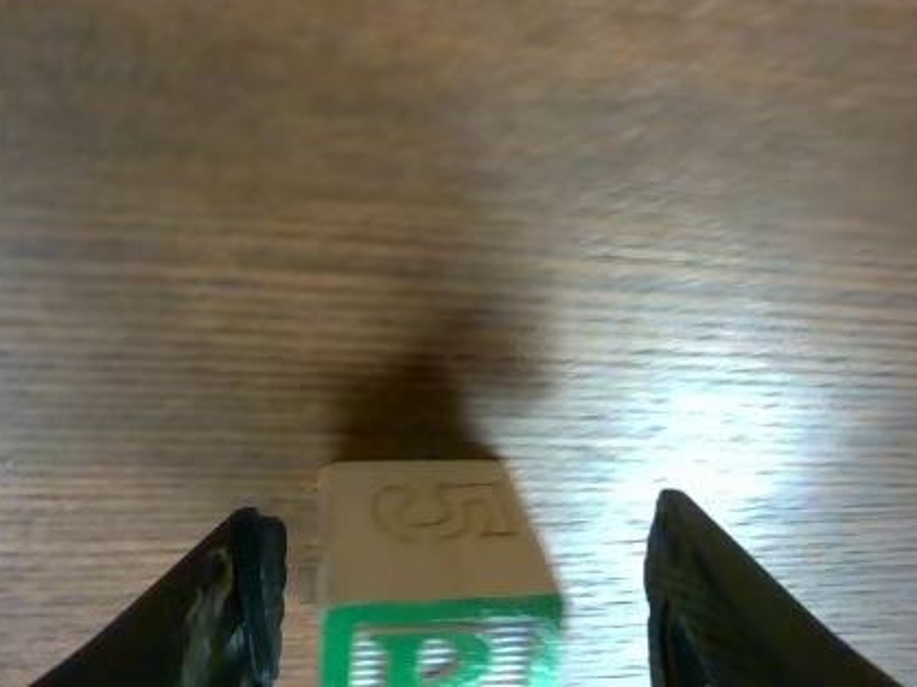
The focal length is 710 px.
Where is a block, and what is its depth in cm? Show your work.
Position in the image: (436, 587)
Edge pixels: (320, 574), (550, 574)
Apparent size = 550 − 320 = 230 px
True size ≈ 3.0 cm
Depth = focal length × true size ÷ apparent size = 710 × 3.0 ÷ 230 = 9.3 cm
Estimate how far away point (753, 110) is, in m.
0.105
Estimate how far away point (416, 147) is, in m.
0.100
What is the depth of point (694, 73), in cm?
10.2
